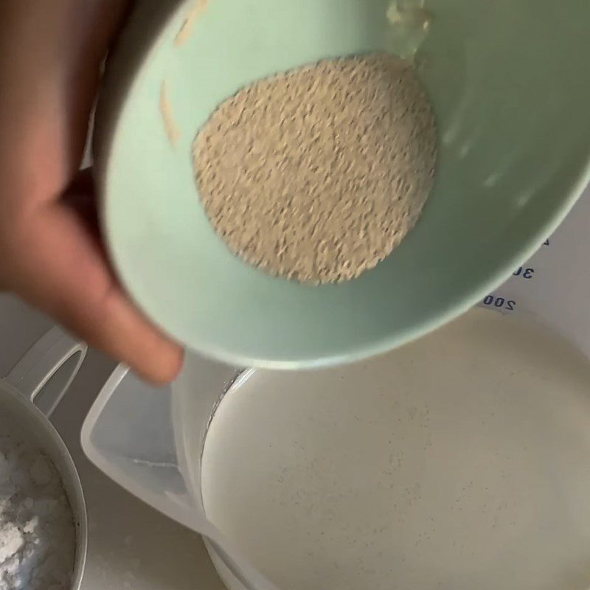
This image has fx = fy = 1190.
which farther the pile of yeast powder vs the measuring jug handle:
The measuring jug handle.
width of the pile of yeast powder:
5.2 centimetres.
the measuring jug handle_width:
1.7 centimetres.
